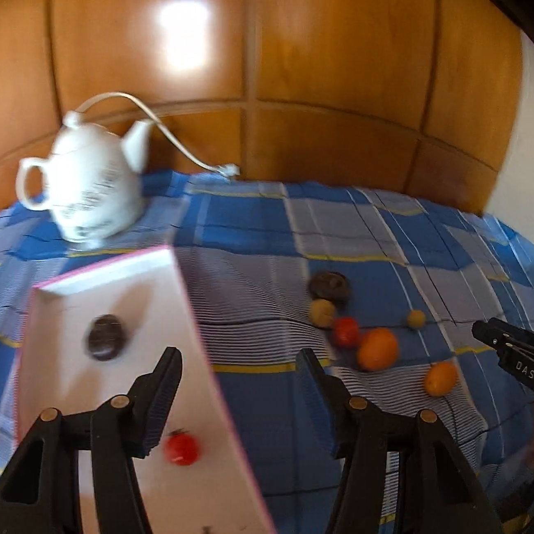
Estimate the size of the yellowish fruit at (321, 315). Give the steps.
True size ~ 2.9 cm
Edges: (321, 328), (323, 299)
Apparent size = sqrt((323 - 321)**2 + (328 - 299)**2) = 29 px
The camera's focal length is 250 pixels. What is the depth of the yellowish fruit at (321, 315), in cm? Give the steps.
Distance from the camera = focal length * true size / apparent size = 250 * 2.9 / 29 = 25.0 cm
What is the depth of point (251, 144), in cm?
43.1
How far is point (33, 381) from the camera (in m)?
0.180
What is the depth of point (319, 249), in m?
0.328
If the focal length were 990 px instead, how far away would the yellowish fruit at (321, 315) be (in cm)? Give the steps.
Distance from the camera = focal length * true size / apparent size = 990 * 2.9 / 29 = 99.0 cm
